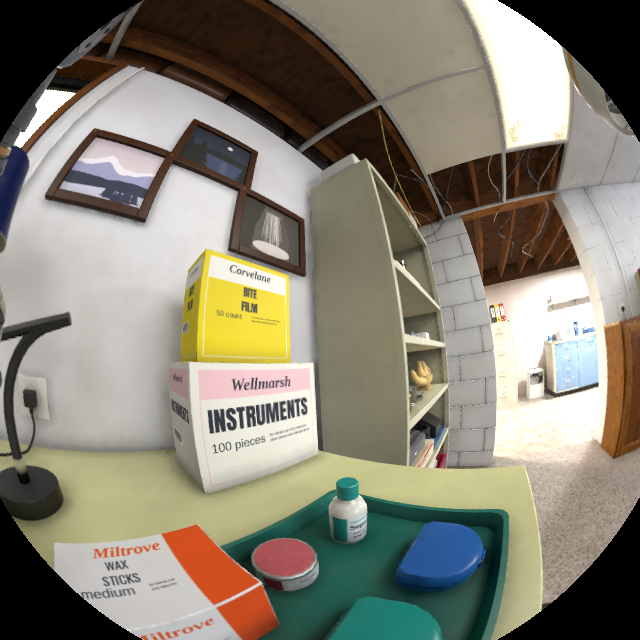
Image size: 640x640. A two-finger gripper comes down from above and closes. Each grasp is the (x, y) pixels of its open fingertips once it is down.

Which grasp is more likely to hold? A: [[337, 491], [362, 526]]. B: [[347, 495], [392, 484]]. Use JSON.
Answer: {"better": "A", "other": "finger_hits_object"}

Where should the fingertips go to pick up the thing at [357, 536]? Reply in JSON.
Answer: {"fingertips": [[320, 510], [373, 500]]}

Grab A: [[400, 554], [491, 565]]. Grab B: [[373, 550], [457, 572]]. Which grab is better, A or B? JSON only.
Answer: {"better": "A", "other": "finger_hits_object"}

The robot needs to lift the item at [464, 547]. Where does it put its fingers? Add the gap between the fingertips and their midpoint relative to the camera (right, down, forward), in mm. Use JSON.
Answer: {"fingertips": [[398, 556], [493, 562]], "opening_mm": 89, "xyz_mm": [105, 203, 79]}

